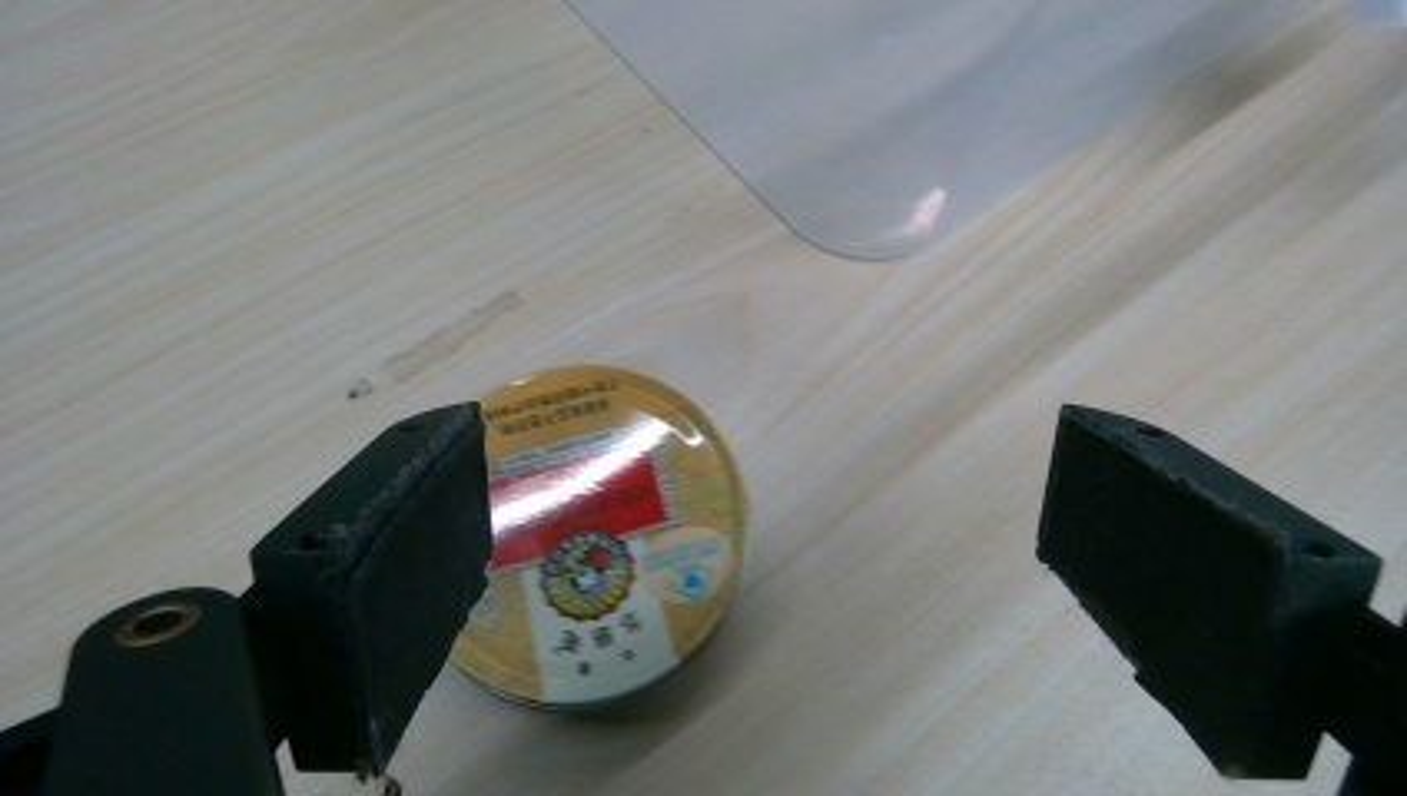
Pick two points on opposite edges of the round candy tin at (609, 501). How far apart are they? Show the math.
Actual span: about 6.7 cm
Opposite edges: (586, 704), (625, 374)
Span in pixels = sqrt((625 - 586)^2 + (704 - 374)^2) = 332 px
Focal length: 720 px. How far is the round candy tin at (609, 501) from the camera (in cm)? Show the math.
Distance from the camera = focal length * actual span / span in pixels = 720 * 6.7 / 332 = 14.5 cm
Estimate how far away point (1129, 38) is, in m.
0.24
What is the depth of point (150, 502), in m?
0.17
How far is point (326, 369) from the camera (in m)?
0.19
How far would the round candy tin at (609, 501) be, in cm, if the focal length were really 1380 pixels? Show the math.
Distance from the camera = focal length * actual span / span in pixels = 1380 * 6.7 / 332 = 27.8 cm
